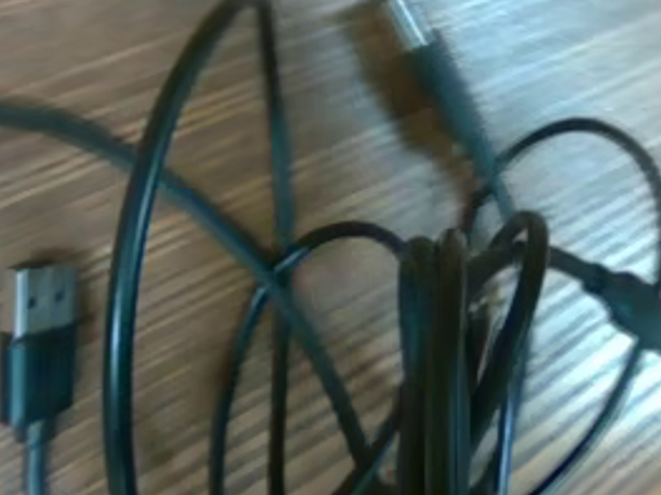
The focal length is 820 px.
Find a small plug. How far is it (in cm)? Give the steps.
Pixel: (38, 342)
Opposite edges: (34, 424), (43, 266)
Apparent size = sqrt((43 - 34)^2 + (424 - 266)^2) = 158 px
Actual size ≈ 3.0 cm
Depth = focal length * actual size / apparent size = 820 * 3.0 / 158 = 15.6 cm
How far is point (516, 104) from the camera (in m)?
0.217
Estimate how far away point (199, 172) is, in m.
0.171
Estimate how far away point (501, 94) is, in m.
0.214
